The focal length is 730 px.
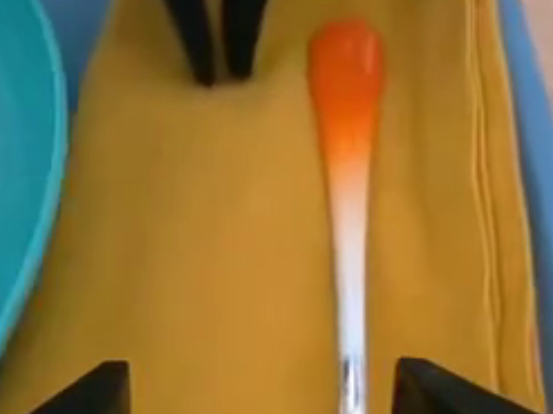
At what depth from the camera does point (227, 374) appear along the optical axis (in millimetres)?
155

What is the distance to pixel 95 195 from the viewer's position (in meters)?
0.180

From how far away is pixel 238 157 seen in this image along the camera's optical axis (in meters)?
0.191

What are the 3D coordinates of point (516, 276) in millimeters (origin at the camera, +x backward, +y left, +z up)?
(-162, -51, -15)

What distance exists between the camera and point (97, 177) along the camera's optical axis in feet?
0.602

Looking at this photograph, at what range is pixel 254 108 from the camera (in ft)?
0.660

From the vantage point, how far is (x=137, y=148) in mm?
190

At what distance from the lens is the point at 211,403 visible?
151 millimetres

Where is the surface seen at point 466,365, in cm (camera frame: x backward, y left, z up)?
(-15.4, -3.9, -3.3)

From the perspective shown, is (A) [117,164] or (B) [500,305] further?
(A) [117,164]

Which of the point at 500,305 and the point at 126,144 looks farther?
the point at 126,144

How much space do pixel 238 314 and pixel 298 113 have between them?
63 millimetres

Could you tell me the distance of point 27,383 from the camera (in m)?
0.148

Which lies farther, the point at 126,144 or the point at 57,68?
the point at 126,144

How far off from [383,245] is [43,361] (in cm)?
8.3

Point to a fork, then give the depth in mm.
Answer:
[350,260], 172 mm

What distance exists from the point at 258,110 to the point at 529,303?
0.282 feet

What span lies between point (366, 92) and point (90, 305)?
0.094 m
